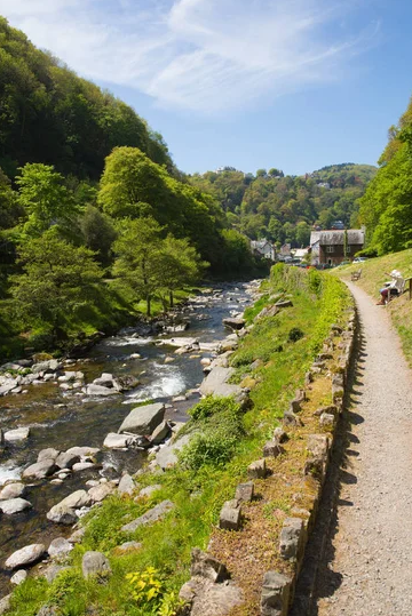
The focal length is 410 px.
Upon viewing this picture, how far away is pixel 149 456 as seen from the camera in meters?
14.8

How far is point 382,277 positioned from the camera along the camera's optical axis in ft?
121

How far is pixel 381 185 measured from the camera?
5615cm

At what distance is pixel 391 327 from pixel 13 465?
1901 cm

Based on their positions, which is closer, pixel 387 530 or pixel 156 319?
pixel 387 530

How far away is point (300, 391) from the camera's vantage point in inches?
484

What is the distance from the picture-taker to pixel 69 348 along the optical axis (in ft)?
101

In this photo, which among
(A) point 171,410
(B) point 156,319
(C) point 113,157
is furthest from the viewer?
(C) point 113,157

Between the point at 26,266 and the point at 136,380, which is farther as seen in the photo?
the point at 26,266

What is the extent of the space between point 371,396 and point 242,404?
4431 millimetres

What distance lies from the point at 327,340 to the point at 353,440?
7149 millimetres

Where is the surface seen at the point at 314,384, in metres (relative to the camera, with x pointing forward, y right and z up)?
(13.14, 3.53, -2.51)

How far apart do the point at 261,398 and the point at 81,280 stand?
2260 cm

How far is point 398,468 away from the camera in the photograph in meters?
9.47

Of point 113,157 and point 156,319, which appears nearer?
point 156,319

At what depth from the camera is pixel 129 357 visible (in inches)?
1161

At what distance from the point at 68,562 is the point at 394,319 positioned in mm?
20073

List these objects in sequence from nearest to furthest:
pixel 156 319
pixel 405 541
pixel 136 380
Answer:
pixel 405 541 → pixel 136 380 → pixel 156 319

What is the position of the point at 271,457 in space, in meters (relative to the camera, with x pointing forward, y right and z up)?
(9.28, 1.52, -3.47)

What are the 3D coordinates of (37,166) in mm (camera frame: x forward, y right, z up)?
(50388, -20497, 17201)

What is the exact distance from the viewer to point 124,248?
44.0 metres

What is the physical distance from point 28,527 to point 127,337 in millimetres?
24962

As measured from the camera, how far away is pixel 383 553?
7.00 m
